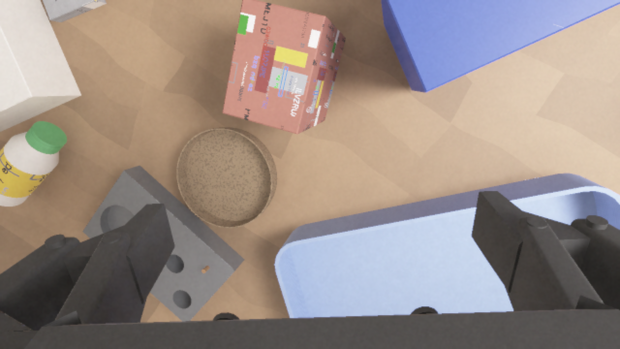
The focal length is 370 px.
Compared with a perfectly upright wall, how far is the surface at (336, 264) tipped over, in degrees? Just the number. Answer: 90
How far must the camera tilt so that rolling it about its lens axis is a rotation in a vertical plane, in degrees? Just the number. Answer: 72
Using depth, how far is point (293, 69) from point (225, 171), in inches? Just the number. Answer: 6
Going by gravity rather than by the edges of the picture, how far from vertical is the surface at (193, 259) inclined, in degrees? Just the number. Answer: 90
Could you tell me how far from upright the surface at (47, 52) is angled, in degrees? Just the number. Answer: 0
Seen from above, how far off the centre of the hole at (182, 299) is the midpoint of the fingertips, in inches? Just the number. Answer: 9
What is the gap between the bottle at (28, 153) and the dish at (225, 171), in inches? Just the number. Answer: 5
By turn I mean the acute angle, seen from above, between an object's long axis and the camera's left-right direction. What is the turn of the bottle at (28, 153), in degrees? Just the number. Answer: 40
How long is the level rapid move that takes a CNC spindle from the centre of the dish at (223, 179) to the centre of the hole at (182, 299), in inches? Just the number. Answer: 5
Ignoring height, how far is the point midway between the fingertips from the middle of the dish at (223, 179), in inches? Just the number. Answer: 5
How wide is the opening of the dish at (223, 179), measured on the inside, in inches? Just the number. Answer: 4
